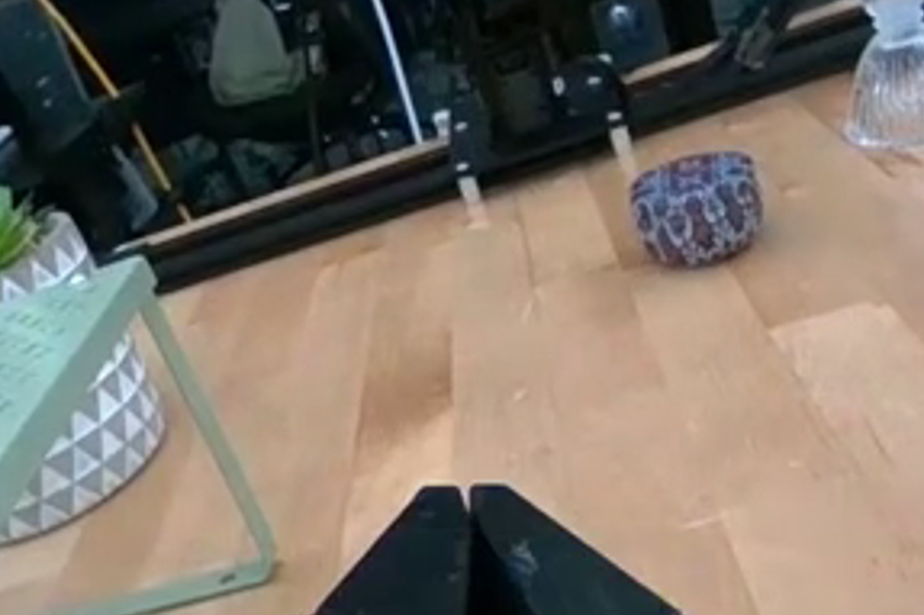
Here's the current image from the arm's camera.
* **the purple holder width:** 0.060 meters.
* **the white patterned pot camera distance:** 0.530 meters.
